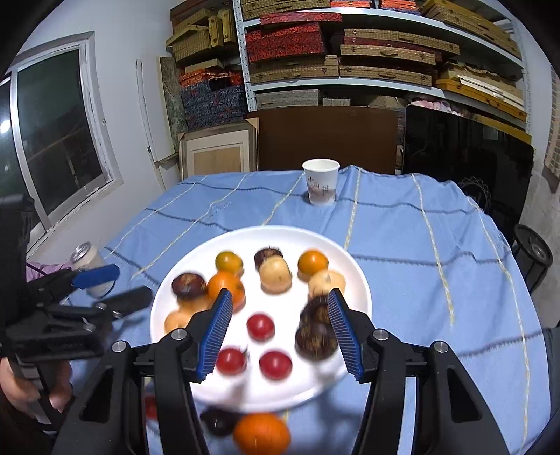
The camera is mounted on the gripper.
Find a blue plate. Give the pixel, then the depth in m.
I don't see a blue plate.
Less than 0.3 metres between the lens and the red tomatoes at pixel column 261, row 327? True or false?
true
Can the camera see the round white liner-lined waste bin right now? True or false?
false
